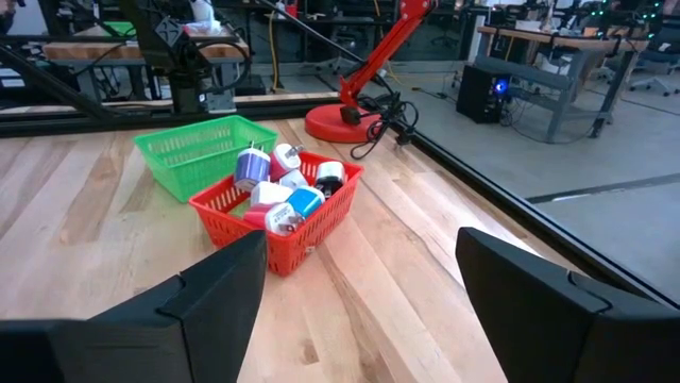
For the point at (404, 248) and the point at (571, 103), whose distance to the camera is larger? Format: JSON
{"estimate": "point at (571, 103)"}
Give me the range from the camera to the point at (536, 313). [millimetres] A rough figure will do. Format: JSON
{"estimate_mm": 72}
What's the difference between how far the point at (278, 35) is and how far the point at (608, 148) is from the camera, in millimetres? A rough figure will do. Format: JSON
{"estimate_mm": 1531}
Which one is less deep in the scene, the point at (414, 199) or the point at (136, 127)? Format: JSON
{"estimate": "point at (414, 199)"}
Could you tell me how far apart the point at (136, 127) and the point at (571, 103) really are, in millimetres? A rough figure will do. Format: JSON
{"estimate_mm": 3449}
